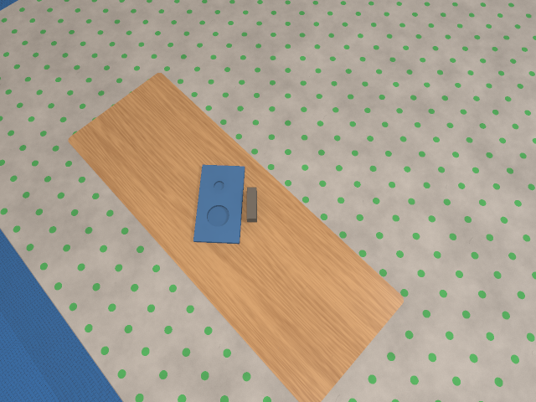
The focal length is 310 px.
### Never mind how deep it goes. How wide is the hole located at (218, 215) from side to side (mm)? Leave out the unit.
37

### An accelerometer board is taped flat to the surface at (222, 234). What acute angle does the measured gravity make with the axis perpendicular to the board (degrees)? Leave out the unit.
0

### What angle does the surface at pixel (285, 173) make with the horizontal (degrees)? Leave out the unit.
0

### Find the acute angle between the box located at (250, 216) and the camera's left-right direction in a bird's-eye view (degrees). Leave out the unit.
90

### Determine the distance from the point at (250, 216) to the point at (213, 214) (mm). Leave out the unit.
69

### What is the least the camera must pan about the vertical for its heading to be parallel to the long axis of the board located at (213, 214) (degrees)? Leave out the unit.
3

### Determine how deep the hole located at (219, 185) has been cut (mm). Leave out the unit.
6

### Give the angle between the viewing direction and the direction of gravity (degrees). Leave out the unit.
19

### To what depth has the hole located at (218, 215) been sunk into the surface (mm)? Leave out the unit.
7

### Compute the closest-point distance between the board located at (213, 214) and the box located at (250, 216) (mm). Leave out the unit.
8

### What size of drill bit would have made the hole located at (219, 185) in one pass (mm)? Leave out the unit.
18

